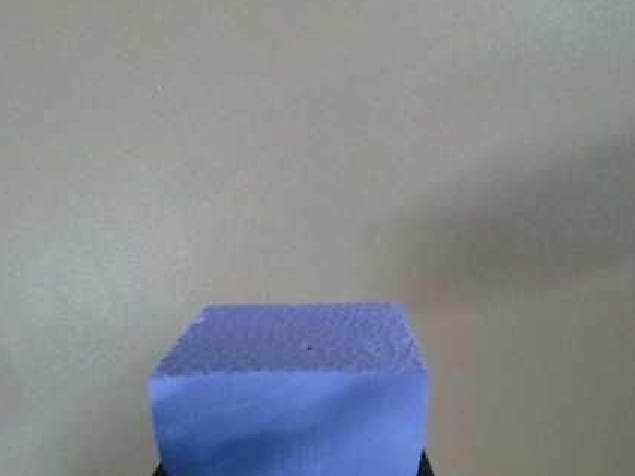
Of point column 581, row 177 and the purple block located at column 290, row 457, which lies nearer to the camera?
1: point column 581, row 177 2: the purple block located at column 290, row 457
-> 2
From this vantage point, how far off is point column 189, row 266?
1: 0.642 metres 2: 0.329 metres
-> 2
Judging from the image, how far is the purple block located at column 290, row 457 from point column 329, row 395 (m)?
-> 0.017 metres
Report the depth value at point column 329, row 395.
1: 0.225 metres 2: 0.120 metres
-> 2
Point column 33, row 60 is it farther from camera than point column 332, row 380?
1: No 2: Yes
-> 2
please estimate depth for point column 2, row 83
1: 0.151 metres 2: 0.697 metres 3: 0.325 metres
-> 3
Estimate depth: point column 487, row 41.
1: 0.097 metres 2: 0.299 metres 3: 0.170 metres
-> 2
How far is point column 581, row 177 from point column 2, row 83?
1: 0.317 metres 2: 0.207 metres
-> 1
